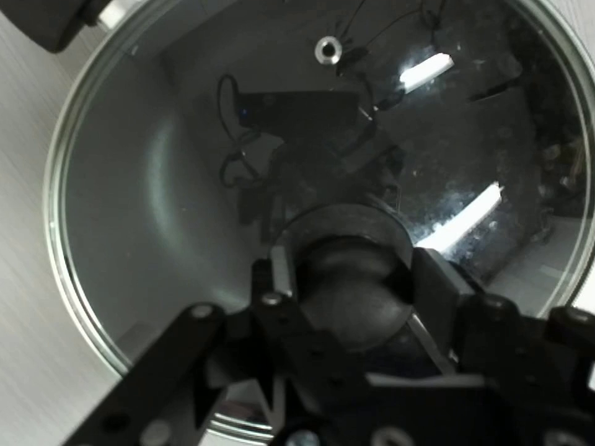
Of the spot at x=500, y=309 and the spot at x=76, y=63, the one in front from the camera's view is the spot at x=500, y=309.
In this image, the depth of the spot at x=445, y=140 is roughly 217mm.
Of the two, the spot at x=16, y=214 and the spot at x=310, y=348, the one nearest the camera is the spot at x=310, y=348.
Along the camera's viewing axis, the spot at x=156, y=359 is 98mm out.
